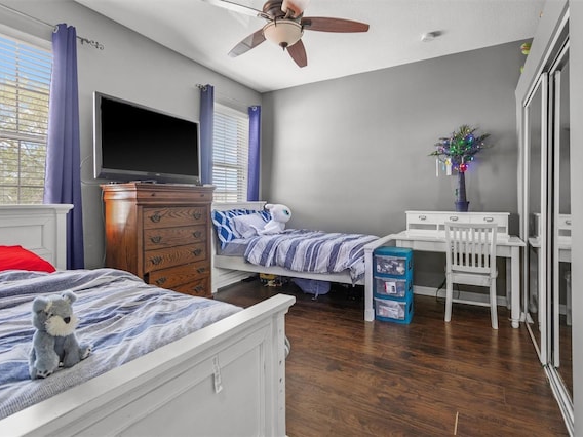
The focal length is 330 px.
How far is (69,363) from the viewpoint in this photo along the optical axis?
79 centimetres

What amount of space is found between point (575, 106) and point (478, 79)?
2745mm

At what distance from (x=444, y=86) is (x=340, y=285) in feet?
8.26

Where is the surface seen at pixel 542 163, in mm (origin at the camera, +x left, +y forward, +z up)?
(-1578, 2052, 345)

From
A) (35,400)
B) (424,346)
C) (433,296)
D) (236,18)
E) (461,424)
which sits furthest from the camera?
(433,296)

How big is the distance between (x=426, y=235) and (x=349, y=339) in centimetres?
141

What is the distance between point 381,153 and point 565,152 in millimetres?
2418

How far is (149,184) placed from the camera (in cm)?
262

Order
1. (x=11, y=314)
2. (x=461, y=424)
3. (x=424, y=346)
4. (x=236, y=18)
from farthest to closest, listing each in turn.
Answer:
(x=236, y=18) → (x=424, y=346) → (x=461, y=424) → (x=11, y=314)

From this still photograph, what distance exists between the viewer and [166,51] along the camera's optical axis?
3474mm

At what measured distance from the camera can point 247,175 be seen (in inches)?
183

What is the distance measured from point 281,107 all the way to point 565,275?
3903 millimetres

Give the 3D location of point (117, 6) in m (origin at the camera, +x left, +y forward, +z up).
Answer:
(1.41, 2.77, 1.72)

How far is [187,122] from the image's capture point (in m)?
3.33

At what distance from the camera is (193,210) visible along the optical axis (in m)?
3.01

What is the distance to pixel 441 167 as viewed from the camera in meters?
3.64

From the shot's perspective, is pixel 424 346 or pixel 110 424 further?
pixel 424 346

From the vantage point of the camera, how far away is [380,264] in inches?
114

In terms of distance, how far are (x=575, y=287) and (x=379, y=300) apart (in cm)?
187

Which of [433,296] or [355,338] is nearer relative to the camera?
[355,338]

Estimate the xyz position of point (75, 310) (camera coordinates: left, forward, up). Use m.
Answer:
(0.73, 1.16, -0.31)

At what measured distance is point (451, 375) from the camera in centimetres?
195

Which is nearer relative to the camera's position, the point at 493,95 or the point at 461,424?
the point at 461,424
